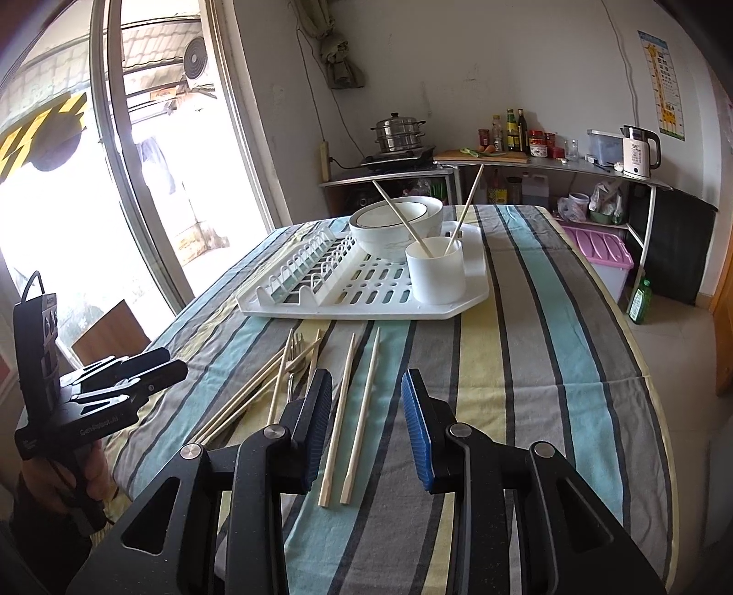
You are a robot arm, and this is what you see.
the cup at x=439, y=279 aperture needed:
63 millimetres
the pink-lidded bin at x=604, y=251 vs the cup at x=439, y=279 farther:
The pink-lidded bin
